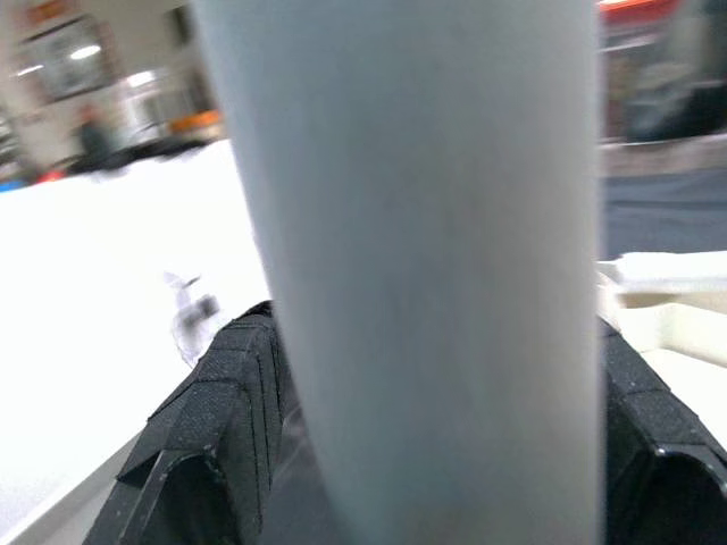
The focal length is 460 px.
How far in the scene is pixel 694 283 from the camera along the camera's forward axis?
0.969ft

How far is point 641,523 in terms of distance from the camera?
0.061 metres

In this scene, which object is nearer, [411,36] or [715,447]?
[411,36]

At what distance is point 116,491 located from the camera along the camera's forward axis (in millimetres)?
58

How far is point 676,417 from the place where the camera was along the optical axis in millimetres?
62

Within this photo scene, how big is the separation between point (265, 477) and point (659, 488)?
0.183ft

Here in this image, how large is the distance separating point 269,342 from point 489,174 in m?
0.052

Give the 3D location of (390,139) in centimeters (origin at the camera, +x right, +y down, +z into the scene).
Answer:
(0.2, -1.0, 3.5)

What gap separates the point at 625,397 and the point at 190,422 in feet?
0.200

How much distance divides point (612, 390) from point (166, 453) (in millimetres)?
62

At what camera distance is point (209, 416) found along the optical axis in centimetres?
6.3

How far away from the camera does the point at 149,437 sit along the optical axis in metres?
0.061

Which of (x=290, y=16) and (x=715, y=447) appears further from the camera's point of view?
(x=715, y=447)

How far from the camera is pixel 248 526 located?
0.217 ft

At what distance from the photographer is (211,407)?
64mm

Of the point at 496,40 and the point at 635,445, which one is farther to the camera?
the point at 635,445

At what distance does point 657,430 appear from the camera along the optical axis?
2.39 inches

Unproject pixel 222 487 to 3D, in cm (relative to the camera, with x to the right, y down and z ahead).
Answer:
(-1.9, 2.9, 6.1)

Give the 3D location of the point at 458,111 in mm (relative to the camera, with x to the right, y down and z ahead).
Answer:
(7, -12, 34)

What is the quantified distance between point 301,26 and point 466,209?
0.018 meters
